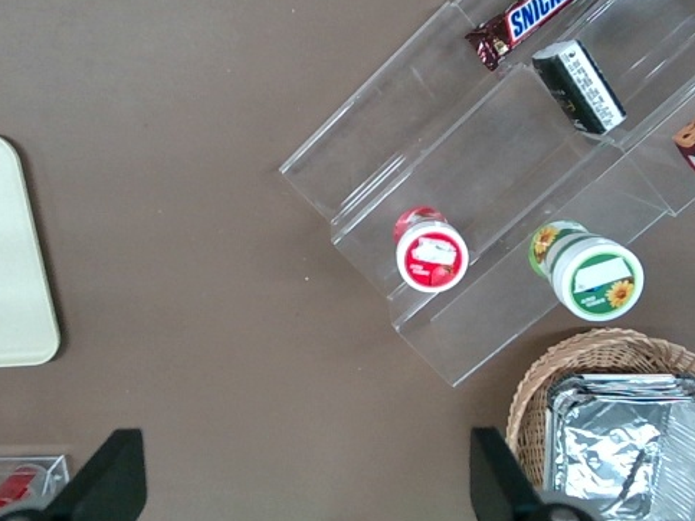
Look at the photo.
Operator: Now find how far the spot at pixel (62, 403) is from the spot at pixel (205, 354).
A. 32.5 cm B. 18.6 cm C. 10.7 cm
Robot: B. 18.6 cm
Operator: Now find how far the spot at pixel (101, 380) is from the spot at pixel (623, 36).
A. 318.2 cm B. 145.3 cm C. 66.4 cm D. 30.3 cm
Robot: C. 66.4 cm
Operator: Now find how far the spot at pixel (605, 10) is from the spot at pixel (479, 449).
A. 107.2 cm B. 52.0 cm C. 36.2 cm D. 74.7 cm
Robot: B. 52.0 cm
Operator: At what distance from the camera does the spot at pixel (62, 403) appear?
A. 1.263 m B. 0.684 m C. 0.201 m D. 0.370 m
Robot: B. 0.684 m
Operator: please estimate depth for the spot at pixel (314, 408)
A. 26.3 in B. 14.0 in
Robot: A. 26.3 in
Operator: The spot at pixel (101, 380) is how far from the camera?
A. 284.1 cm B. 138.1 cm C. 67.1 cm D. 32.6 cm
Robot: C. 67.1 cm
